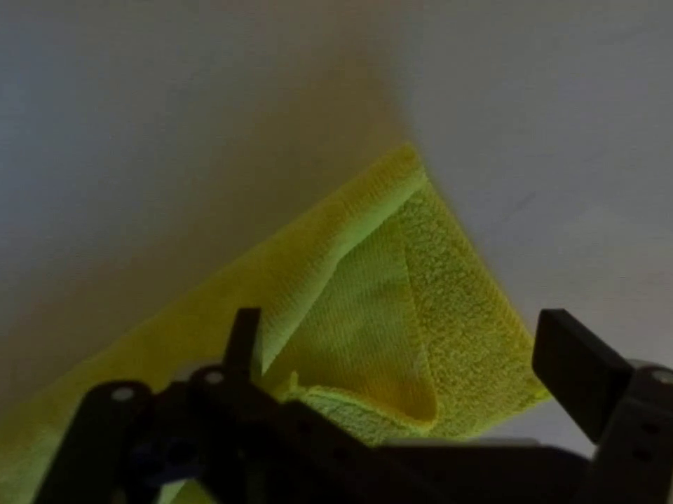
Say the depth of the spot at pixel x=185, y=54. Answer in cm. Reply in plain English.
I'd say 17.8 centimetres.
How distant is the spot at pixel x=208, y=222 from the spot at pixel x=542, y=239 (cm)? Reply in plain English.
I get 12.7 centimetres.
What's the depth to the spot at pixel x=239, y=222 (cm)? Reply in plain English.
19.2 centimetres.
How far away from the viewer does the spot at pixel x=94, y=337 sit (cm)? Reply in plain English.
The depth is 20.0 centimetres.
